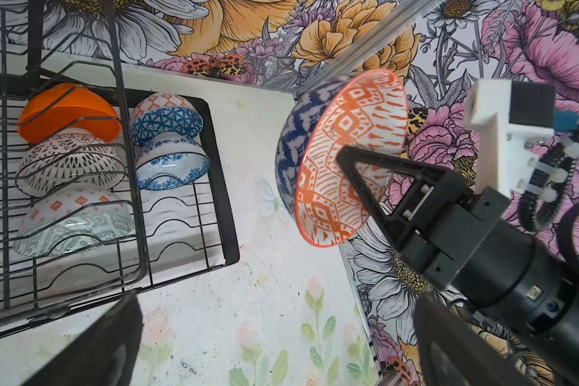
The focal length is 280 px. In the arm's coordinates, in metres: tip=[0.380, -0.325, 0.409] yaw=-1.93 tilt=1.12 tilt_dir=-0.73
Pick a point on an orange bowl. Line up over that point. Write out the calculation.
Orange bowl: pixel (65, 115)
Spot straight below the gripper: (90, 325)
Error right in the picture ≈ -0.103 m
Error up in the picture ≈ 0.212 m
Picture right, in the arm's axes = (cos(yaw), sin(yaw)) = (cos(-1.93), sin(-1.93)) = (-0.352, -0.936)
Picture up, in the arm's axes = (-sin(yaw), cos(yaw)) = (0.936, -0.352)
Move = error right * picture right + error up * picture up = -0.103 * (-0.352, -0.936) + 0.212 * (0.936, -0.352) = (0.235, 0.022) m
Goal = tip + move = (0.380, -0.325) + (0.235, 0.022) = (0.615, -0.303) m
Length of the move = sqrt(0.235^2 + 0.022^2) = 0.236 m
Lined up before moving (within 0.02 m)? 0.236 >= 0.02, so no
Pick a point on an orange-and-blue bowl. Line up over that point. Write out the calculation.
Orange-and-blue bowl: pixel (321, 189)
Spot straight below the gripper: (90, 325)
Error right in the picture ≈ 0.094 m
Error up in the picture ≈ 0.089 m
Picture right, in the arm's axes = (cos(yaw), sin(yaw)) = (cos(-1.93), sin(-1.93)) = (-0.352, -0.936)
Picture up, in the arm's axes = (-sin(yaw), cos(yaw)) = (0.936, -0.352)
Move = error right * picture right + error up * picture up = 0.094 * (-0.352, -0.936) + 0.089 * (0.936, -0.352) = (0.050, -0.119) m
Goal = tip + move = (0.380, -0.325) + (0.050, -0.119) = (0.430, -0.444) m
Length of the move = sqrt(0.050^2 + (-0.119)^2) = 0.129 m
Lined up before moving (within 0.02 m)? 0.129 >= 0.02, so no
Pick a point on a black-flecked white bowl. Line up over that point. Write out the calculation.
Black-flecked white bowl: pixel (69, 163)
Spot straight below the gripper: (90, 325)
Error right in the picture ≈ -0.081 m
Error up in the picture ≈ 0.152 m
Picture right, in the arm's axes = (cos(yaw), sin(yaw)) = (cos(-1.93), sin(-1.93)) = (-0.352, -0.936)
Picture up, in the arm's axes = (-sin(yaw), cos(yaw)) = (0.936, -0.352)
Move = error right * picture right + error up * picture up = -0.081 * (-0.352, -0.936) + 0.152 * (0.936, -0.352) = (0.171, 0.022) m
Goal = tip + move = (0.380, -0.325) + (0.171, 0.022) = (0.551, -0.303) m
Length of the move = sqrt(0.171^2 + 0.022^2) = 0.172 m
Lined up before moving (within 0.02 m)? 0.172 >= 0.02, so no
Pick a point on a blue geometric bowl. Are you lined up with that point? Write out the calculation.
Blue geometric bowl: pixel (166, 119)
Spot straight below the gripper: (90, 325)
Error right in the picture ≈ 0.011 m
Error up in the picture ≈ 0.252 m
Picture right, in the arm's axes = (cos(yaw), sin(yaw)) = (cos(-1.93), sin(-1.93)) = (-0.352, -0.936)
Picture up, in the arm's axes = (-sin(yaw), cos(yaw)) = (0.936, -0.352)
Move = error right * picture right + error up * picture up = 0.011 * (-0.352, -0.936) + 0.252 * (0.936, -0.352) = (0.232, -0.099) m
Goal = tip + move = (0.380, -0.325) + (0.232, -0.099) = (0.612, -0.424) m
Length of the move = sqrt(0.232^2 + (-0.099)^2) = 0.252 m
Lined up (within 0.02 m)? 0.252 >= 0.02, so no
